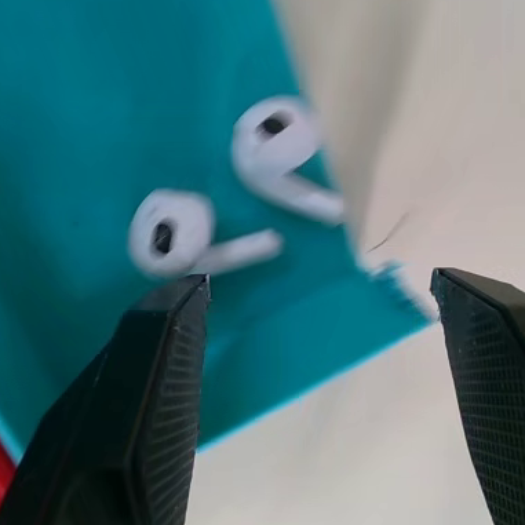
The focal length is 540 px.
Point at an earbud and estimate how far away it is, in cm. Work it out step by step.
Location: (276, 139)
Endpoints: (261, 102), (298, 212)
Apparent size = sqrt((298 - 261)**2 + (212 - 102)**2) = 116 px
Real size ~ 2.9 cm
Depth = focal length * real size / apparent size = 540 * 2.9 / 116 = 13.5 cm
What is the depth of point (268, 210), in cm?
14.2
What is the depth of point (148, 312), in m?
0.077
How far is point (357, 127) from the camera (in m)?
0.144
